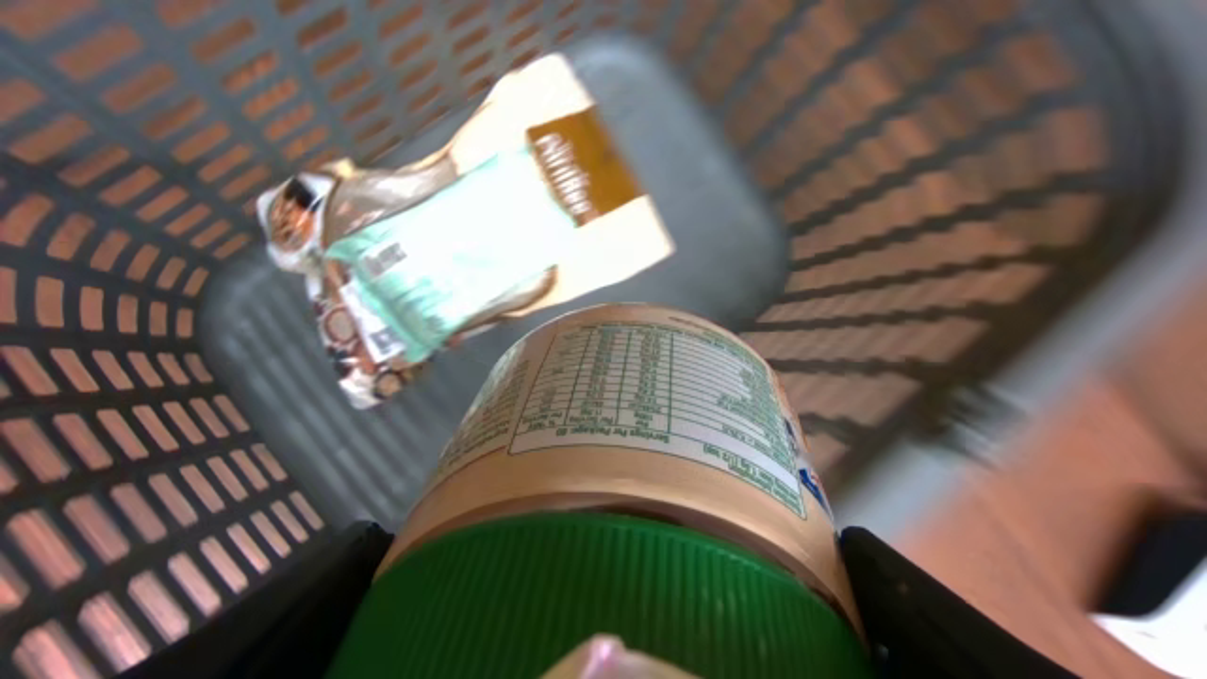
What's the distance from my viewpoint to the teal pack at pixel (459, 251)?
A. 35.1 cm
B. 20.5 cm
A. 35.1 cm
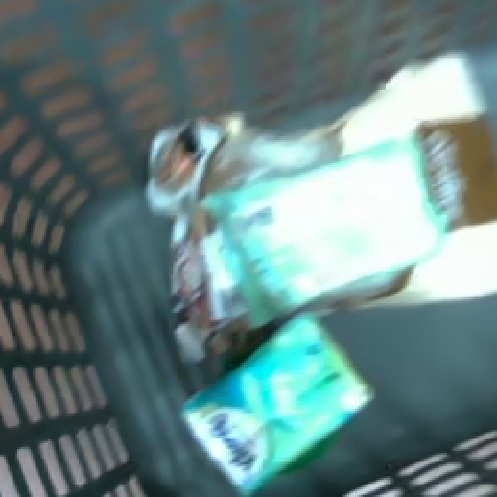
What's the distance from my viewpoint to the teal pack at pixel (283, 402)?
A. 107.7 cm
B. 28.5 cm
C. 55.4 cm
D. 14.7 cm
B. 28.5 cm
